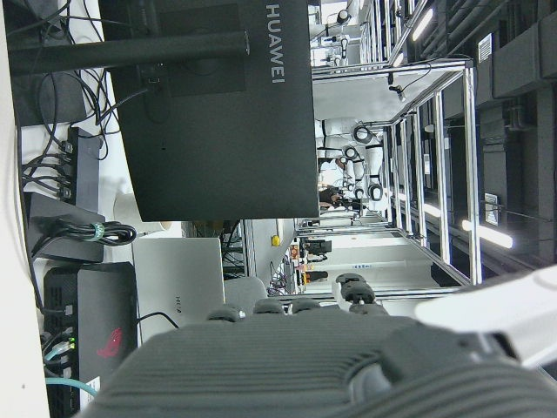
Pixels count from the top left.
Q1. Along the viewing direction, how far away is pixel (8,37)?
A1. 55.9 centimeters

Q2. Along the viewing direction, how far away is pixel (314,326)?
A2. 10.3 centimeters

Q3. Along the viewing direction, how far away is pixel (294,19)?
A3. 60.1 centimeters

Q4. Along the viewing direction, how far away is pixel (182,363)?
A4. 9.2 centimeters

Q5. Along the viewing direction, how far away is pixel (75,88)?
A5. 70.9 centimeters

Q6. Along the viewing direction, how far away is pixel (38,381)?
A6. 47.8 centimeters

